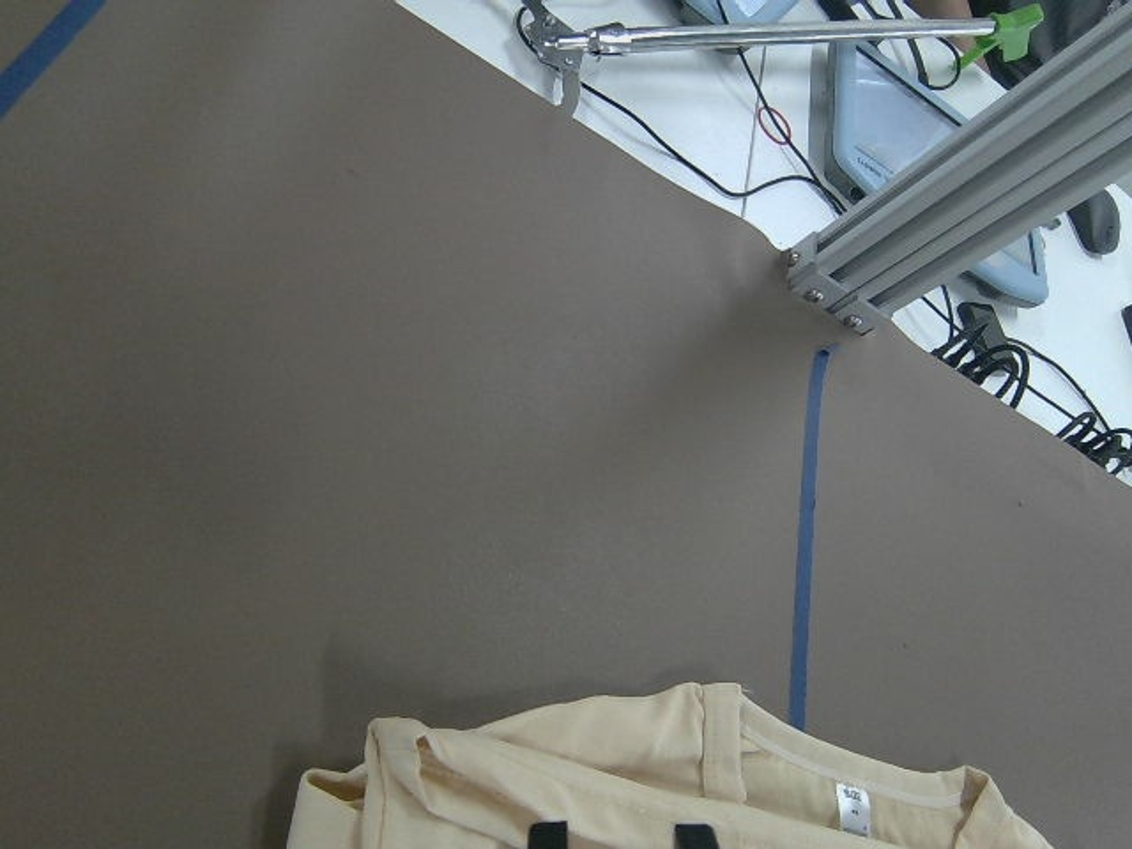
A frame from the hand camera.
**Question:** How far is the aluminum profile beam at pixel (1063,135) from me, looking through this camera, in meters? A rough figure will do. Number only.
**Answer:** 0.38

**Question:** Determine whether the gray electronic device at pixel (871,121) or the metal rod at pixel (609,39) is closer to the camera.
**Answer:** metal rod

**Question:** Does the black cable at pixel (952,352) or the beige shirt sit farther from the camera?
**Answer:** black cable

